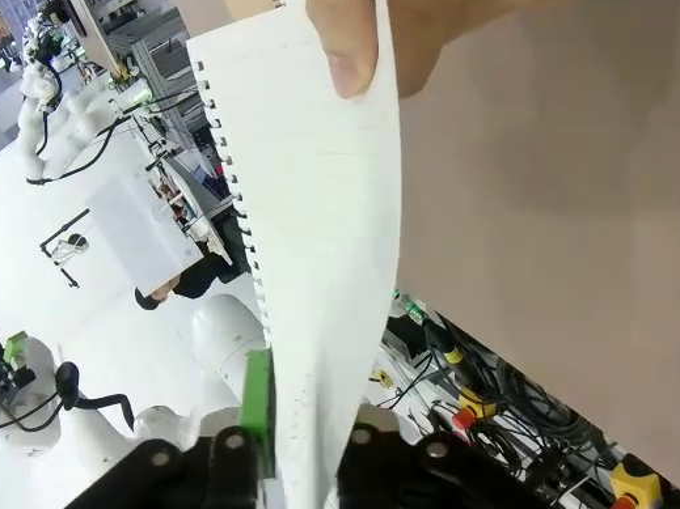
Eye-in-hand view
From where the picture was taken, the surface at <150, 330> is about 288 cm away.
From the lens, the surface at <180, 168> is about 237 cm away.
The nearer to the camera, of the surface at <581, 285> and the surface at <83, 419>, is the surface at <581, 285>.
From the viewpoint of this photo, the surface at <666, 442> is 30 cm away.
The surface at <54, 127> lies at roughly 202 cm from the camera.
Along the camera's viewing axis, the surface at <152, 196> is 232 cm out.
